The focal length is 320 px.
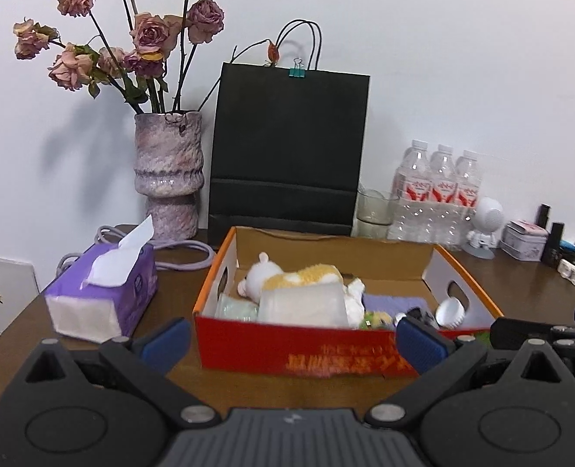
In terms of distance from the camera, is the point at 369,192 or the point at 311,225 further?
the point at 369,192

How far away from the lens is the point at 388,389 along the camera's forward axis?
0.291m

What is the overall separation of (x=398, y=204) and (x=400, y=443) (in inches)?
23.82

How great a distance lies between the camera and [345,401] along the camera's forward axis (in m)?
0.275

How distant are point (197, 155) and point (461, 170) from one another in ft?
1.766

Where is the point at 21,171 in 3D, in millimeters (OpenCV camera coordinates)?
(-698, -168, 626)

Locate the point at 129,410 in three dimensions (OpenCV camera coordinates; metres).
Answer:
(-0.033, 0.037, 0.054)

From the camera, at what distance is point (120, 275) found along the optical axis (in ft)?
0.971

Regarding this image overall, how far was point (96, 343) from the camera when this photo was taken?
30.8 cm

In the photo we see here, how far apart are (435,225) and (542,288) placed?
280 millimetres

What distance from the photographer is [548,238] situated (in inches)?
24.43

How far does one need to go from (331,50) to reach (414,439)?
2.140 feet

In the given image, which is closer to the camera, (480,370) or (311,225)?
(480,370)

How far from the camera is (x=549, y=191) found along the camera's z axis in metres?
0.658

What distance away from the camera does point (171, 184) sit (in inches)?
20.81

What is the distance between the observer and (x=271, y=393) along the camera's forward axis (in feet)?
0.926

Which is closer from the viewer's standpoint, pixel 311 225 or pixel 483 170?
pixel 311 225
